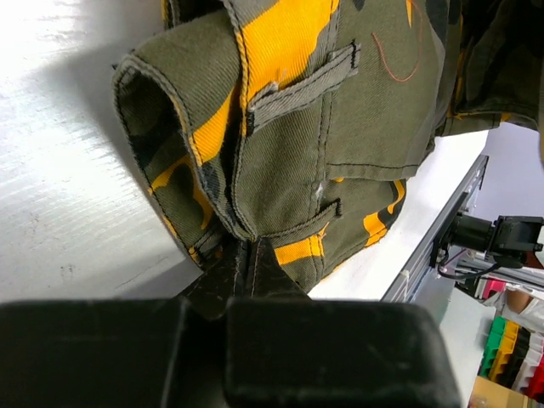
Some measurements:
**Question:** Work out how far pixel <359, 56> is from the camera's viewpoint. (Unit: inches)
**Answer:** Maybe 5.5 in.

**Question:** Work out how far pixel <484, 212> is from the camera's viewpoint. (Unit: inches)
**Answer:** Maybe 34.5 in.

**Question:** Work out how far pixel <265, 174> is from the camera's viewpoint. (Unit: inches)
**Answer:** Maybe 5.0 in.

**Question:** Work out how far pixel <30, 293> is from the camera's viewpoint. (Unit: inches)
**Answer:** Maybe 3.6 in.

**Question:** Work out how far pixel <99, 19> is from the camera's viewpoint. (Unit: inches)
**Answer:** Maybe 3.4 in.

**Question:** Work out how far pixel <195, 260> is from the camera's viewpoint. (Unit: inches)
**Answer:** Maybe 5.2 in.

